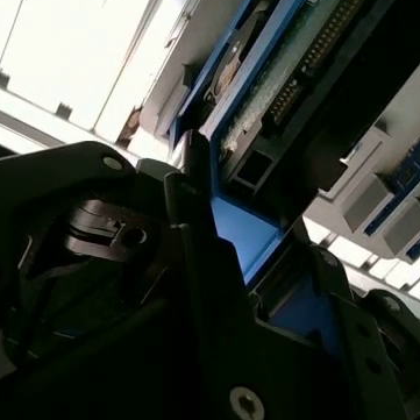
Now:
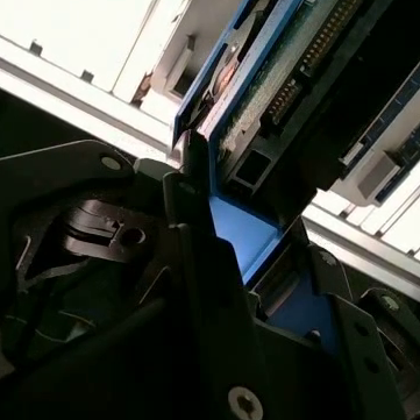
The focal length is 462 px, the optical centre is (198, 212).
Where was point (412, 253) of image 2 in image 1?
out of view
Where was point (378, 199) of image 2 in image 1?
[410, 255]
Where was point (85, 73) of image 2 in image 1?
[61, 108]
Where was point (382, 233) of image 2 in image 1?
[409, 286]
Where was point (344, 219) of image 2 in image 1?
[367, 271]
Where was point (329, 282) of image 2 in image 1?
on the gripper
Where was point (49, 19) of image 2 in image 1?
[16, 44]
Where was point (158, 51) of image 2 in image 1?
[149, 81]
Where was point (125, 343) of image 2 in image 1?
on the gripper
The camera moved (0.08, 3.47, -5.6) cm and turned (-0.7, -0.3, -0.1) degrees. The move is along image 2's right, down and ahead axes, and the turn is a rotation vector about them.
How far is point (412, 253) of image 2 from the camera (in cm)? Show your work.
Match in image 1: out of view, so can't triangulate
Depth by eye ≈ 42.0 cm
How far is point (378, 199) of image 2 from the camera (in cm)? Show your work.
Match in image 1: (410, 255)
Lens distortion: small
Without the rotation = (410, 255) rotated by (0.7, 0.3, 0.1) degrees = (413, 250)
Disparity in y = 250 - 199 = 51 px
Pixels from centre = 250 - 212 = 38 px
Depth = (focal length × move down - pixels from centre × move ahead) / disparity = (462 × 3.47 - 38 × (-5.6)) / 51 = (1603.14 - (-212.8)) / 51 = 1815.94 / 51 = 35.6 cm
